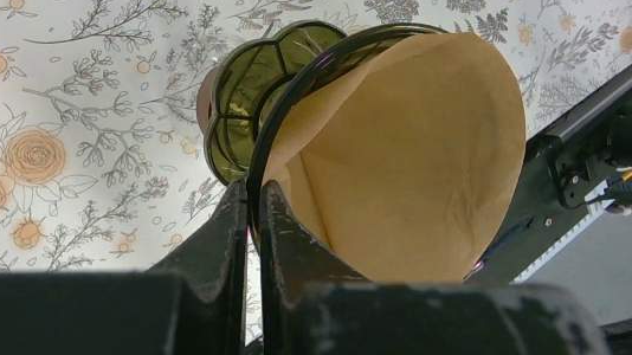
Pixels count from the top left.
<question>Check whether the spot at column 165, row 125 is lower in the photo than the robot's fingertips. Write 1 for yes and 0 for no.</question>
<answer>0</answer>
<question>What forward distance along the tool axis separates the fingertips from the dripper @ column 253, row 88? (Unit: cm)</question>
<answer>3.9 centimetres</answer>
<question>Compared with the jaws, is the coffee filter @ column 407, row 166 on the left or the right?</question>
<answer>Right</answer>
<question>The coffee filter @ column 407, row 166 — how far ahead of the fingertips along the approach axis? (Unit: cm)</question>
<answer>3.1 centimetres</answer>
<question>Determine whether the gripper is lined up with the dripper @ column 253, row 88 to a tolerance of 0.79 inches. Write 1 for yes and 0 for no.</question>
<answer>1</answer>
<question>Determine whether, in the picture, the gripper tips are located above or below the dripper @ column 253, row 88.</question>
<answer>Below</answer>
